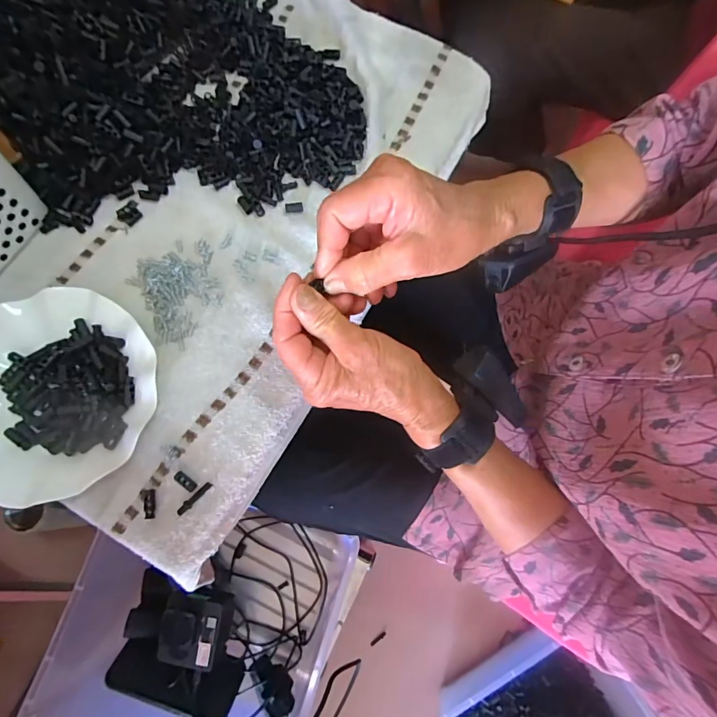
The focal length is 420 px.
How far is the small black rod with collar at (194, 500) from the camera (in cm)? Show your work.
Opposite edges: (210, 482), (177, 514)
Actual size ≈ 4.0 cm
Size in the image = √((210 − 177)² + (514 − 482)²) = 46 px
Depth = focal length × actual size / size in the image = 420 × 4.0 / 46 = 36.5 cm
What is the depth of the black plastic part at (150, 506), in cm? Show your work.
Opposite edges: (149, 489), (150, 519)
Actual size ≈ 2.6 cm
Size in the image = √((150 − 149)² + (519 − 489)²) = 30 px
Depth = focal length × actual size / size in the image = 420 × 2.6 / 30 = 36.4 cm
